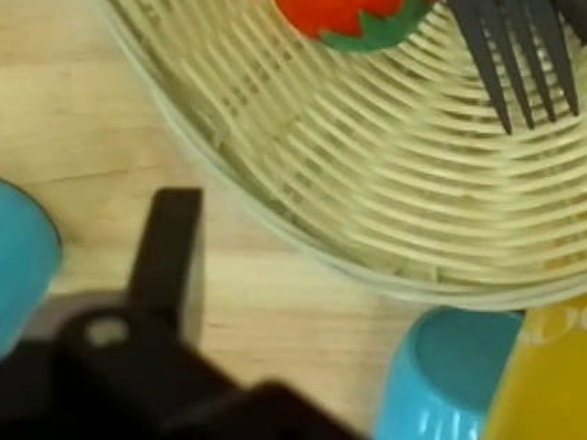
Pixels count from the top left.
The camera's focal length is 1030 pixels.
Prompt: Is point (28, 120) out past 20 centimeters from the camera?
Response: yes

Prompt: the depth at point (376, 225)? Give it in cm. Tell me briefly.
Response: Roughly 27.6 centimeters.

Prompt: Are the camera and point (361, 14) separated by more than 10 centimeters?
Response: yes

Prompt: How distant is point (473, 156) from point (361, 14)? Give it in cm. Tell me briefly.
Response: About 5.9 centimeters apart.

